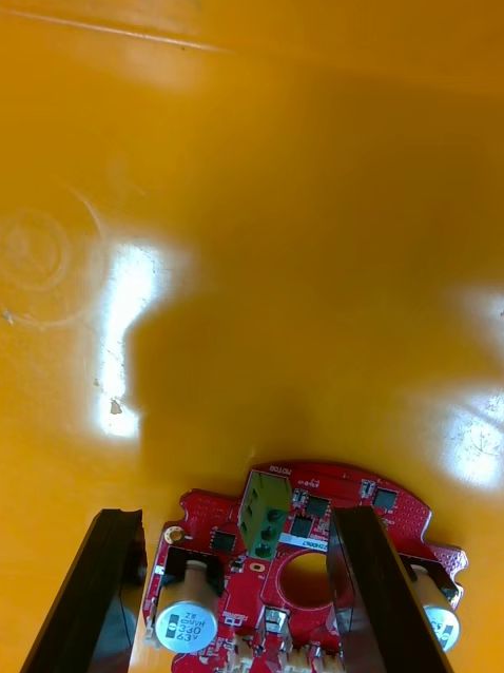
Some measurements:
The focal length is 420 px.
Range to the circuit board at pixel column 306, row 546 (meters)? Around 0.118 meters.
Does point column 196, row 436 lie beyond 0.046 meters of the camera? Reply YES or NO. YES.
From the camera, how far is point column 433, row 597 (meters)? Around 0.109 meters.
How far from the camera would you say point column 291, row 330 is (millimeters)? Around 103 millimeters.
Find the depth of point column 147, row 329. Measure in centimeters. Around 10.2 centimeters.
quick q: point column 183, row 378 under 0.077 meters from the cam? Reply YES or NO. NO.
